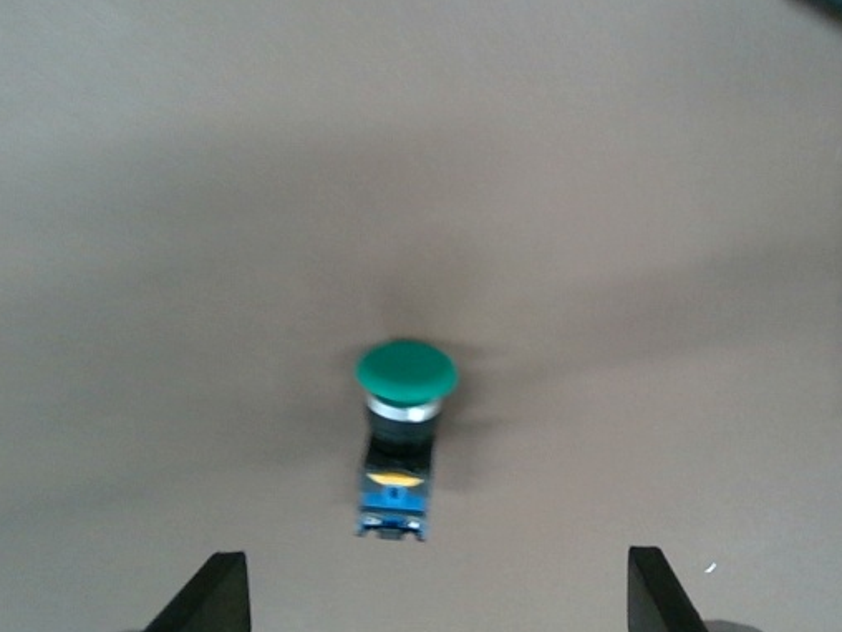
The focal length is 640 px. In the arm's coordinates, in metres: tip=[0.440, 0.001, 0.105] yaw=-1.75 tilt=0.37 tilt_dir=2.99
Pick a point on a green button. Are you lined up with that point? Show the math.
Green button: at (401, 372)
Going straight down, the gripper lands at: (452, 376)
Offset right in the picture: about -0.019 m
Offset up in the picture: about 0.003 m
Picture right, in the arm's axes = (cos(yaw), sin(yaw)) = (cos(-1.75), sin(-1.75)) = (-0.178, -0.984)
Picture up, in the arm's axes = (-sin(yaw), cos(yaw)) = (0.984, -0.178)
Move = offset right * picture right + offset up * picture up = -0.019 * (-0.178, -0.984) + 0.003 * (0.984, -0.178) = (0.006, 0.018) m
Goal = tip + move = (0.440, 0.001) + (0.006, 0.018) = (0.446, 0.019) m
Length of the move = sqrt(0.006^2 + 0.018^2) = 0.019 m
Lined up (within 0.02 m)? 0.019 < 0.02, so yes
